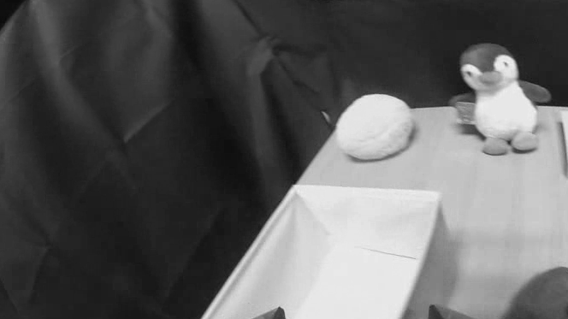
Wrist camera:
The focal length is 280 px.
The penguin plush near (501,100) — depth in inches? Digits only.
14.4
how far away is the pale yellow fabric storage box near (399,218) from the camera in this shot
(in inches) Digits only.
10.7
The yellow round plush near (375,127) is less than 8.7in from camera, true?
no
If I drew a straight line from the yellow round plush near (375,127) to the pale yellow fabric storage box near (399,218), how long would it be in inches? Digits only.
11.3
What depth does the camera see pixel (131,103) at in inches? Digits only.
28.9
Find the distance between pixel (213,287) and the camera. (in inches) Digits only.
31.3
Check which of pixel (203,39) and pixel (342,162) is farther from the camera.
pixel (203,39)
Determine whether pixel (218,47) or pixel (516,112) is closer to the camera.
pixel (516,112)
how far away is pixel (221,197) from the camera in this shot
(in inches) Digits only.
35.1
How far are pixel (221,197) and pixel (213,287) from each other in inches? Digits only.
13.0
